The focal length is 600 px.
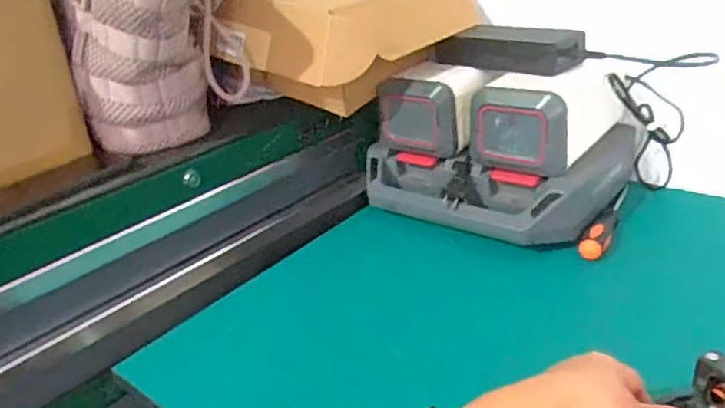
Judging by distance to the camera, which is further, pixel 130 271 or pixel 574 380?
pixel 130 271

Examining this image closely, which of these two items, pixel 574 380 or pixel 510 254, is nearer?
pixel 574 380

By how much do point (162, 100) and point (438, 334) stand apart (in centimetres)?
45.7

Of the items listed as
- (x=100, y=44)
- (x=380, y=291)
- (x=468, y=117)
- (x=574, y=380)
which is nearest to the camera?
(x=574, y=380)

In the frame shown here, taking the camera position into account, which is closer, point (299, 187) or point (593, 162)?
point (593, 162)

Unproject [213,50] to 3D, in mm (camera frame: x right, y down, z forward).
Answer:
(-191, -198, 771)

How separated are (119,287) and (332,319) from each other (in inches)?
9.99

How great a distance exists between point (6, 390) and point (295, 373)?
303 mm

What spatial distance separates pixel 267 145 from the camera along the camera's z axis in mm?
758

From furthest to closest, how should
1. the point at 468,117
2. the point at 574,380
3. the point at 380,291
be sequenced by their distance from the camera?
the point at 380,291
the point at 468,117
the point at 574,380

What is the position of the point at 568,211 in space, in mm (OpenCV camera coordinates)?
(224, 8, 650)

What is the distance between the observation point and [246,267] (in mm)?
765

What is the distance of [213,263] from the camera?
733mm

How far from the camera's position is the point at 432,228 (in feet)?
2.588

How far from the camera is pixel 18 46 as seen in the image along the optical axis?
737mm

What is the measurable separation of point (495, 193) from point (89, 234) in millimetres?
451

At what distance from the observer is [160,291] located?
2.265 feet

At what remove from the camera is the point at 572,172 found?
25.60 inches

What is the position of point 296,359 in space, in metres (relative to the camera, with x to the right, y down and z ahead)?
(-0.081, 0.189, 0.729)

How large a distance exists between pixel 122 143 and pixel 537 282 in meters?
0.561

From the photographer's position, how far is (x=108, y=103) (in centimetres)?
67.4

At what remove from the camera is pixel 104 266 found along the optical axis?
2.069ft

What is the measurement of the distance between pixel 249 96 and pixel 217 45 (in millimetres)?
101
